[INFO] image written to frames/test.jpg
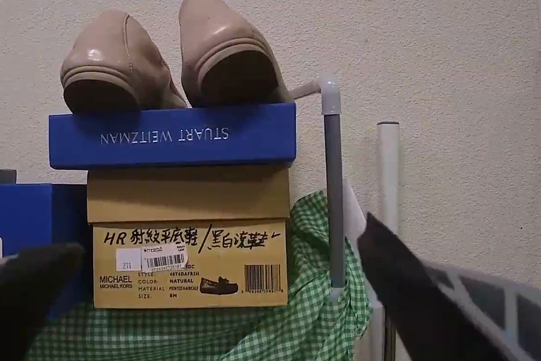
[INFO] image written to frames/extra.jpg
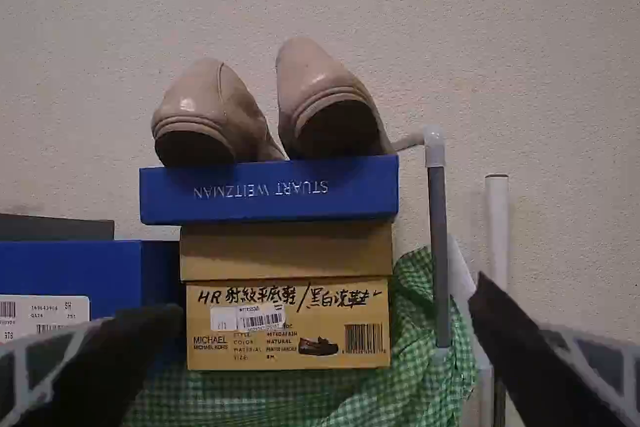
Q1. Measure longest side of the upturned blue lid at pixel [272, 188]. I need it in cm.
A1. 16.7

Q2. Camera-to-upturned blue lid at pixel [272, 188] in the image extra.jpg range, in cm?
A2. 29.6

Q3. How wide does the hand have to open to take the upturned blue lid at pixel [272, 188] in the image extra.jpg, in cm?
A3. 3.7

